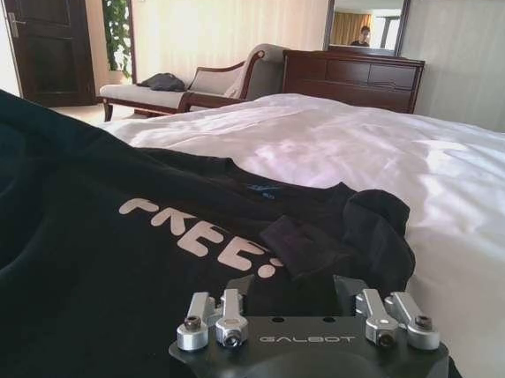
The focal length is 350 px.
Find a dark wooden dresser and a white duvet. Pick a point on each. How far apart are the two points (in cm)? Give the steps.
Dark wooden dresser: pixel (356, 79), depth ≈ 284.2 cm
White duvet: pixel (483, 191), depth ≈ 48.2 cm
Difference in the image plane ≈ 109.6 cm
Depth difference = 284.2 − 48.2 = 236.0 cm
Distance = √(difference in the image plane² + depth difference²) = √(109.6² + 236.0²) = 260.2 cm
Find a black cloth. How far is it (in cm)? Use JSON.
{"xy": [162, 81], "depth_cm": 351.4}
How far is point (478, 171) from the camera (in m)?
0.571
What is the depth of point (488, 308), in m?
0.266
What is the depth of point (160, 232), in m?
0.312
